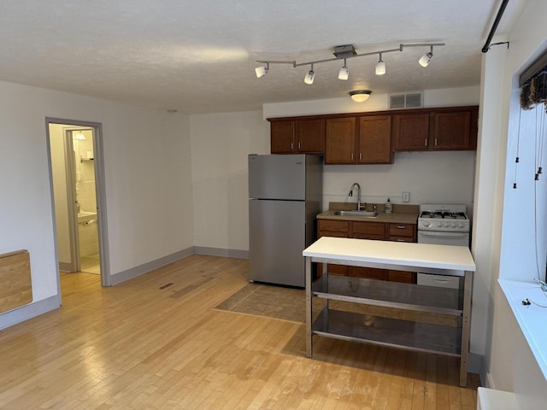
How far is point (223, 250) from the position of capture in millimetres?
6168

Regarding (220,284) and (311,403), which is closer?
(311,403)

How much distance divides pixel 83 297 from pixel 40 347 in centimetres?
120

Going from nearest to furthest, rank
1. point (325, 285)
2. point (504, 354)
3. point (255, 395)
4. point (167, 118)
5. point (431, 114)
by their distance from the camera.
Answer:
1. point (504, 354)
2. point (255, 395)
3. point (325, 285)
4. point (431, 114)
5. point (167, 118)

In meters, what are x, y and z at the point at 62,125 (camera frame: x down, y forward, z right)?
(-1.10, 5.09, -2.94)

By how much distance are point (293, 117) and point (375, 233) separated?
1.84 meters

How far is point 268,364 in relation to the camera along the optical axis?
9.52 ft

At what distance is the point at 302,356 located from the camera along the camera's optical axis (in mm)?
3006

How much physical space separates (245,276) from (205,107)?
248cm

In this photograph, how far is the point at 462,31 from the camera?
2.29m

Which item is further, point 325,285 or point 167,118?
point 167,118

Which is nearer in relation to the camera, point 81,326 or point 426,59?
point 426,59

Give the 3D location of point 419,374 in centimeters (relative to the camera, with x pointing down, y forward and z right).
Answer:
(128, 275, 110)

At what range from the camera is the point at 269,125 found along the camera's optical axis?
5.56 meters

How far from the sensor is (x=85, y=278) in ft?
16.7

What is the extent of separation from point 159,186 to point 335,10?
13.7 feet

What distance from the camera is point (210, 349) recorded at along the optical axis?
3125 millimetres

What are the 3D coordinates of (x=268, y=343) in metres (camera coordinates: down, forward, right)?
(1.23, 3.23, -0.04)

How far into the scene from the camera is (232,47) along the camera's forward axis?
2541mm

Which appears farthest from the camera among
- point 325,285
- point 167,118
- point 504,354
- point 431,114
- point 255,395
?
point 167,118

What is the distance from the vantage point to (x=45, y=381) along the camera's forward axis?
8.76 feet

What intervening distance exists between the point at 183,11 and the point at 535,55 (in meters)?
1.83

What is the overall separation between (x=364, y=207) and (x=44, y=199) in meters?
3.78
